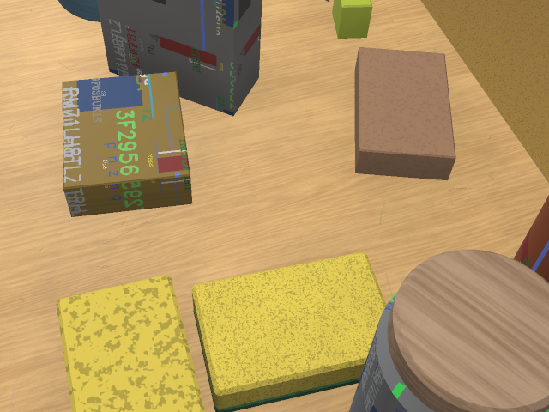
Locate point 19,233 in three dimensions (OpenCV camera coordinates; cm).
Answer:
(-14.6, 1.5, 43.2)

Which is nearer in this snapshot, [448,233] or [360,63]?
[448,233]

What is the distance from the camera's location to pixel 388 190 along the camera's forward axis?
0.46 metres

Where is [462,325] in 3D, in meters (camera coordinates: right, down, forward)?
(0.062, 0.039, 0.249)

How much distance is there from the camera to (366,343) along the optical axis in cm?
37.1

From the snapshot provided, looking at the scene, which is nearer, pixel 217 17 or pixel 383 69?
pixel 217 17

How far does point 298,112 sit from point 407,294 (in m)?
0.26

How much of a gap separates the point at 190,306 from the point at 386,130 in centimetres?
16.0

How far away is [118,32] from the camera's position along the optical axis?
0.48 metres

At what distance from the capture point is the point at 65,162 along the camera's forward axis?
16.85 inches

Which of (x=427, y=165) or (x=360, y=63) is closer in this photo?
(x=427, y=165)

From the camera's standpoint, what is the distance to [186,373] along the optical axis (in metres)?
0.35

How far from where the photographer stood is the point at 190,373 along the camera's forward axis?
0.35m

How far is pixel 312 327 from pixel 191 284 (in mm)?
79

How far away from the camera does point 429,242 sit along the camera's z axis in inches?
17.36

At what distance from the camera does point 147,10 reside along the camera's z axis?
0.45 m

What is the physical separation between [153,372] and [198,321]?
0.04 metres

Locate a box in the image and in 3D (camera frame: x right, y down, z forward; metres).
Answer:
[402, 114], at (0.080, -0.057, 0.470)
